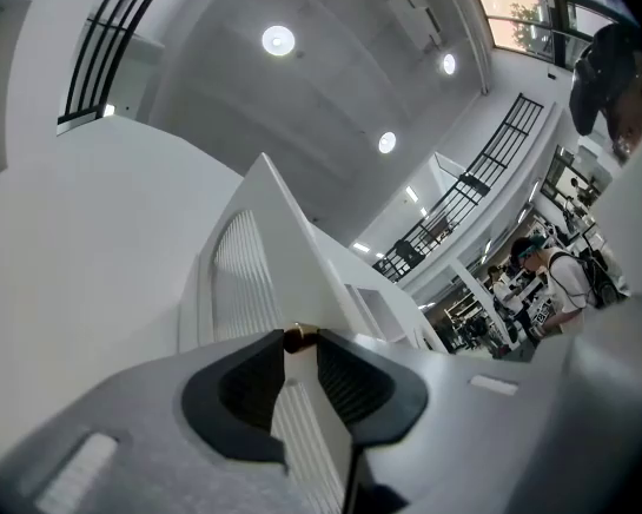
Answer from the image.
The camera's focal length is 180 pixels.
Input: When you look at this picture and think about how far things are from the camera, which would you say is nearer, the spot at pixel (408, 301) or the spot at pixel (436, 268)?
Output: the spot at pixel (408, 301)
Input: In this picture, how far from the camera is the spot at pixel (324, 201)?
Output: 549 cm
Input: Estimate the distance from the camera to the spot at pixel (200, 216).
Output: 81 cm
Input: Range to the spot at pixel (328, 85)?
Output: 308 cm
Input: Is the spot at pixel (462, 267) more distant from the camera than 210 cm?
Output: yes
